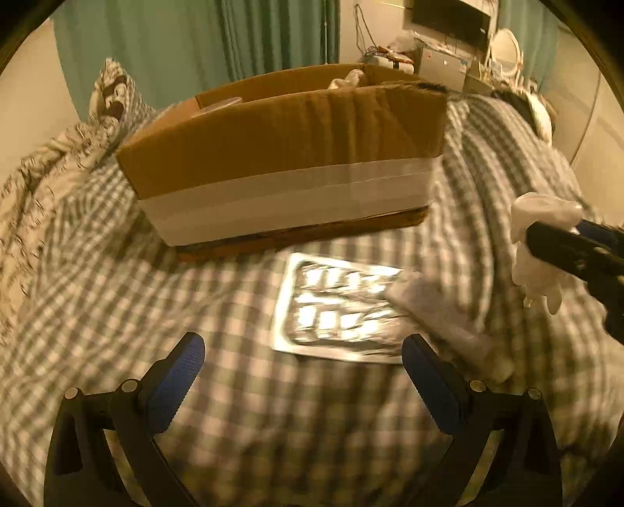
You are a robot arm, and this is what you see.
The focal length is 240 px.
how far away is the checked bedcover at (273,421) from the camera in this shot

~11.4 centimetres

how far away is the spot at (326,295) from the camera in this shot

~15.1 centimetres

how far away is the blister pack at (339,308) from the camera in this shot

~14.6 centimetres

how far away is the matt brown cardboard box at (289,156) from the camera in this shot

~12.4 centimetres

